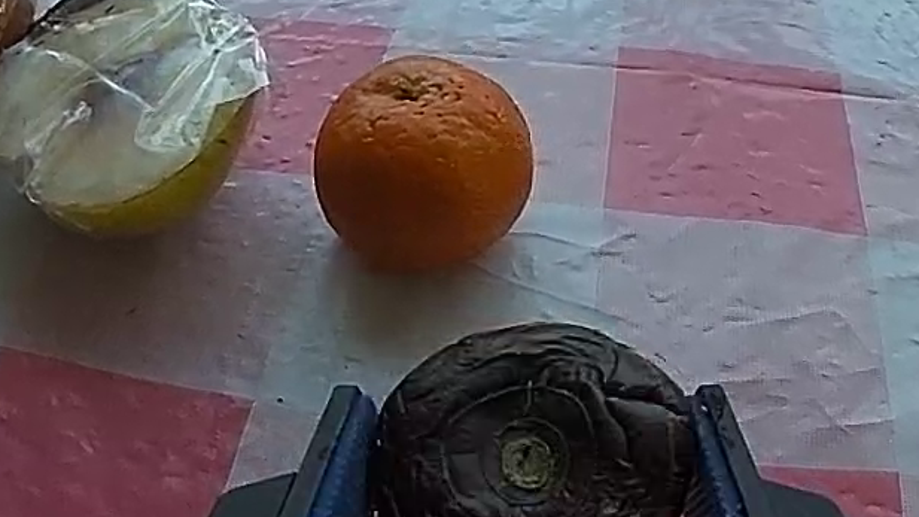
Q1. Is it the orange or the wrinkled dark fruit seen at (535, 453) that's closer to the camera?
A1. the wrinkled dark fruit

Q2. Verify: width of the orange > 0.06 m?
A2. no

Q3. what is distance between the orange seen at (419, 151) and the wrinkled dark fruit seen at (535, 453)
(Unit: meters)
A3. 0.066 m

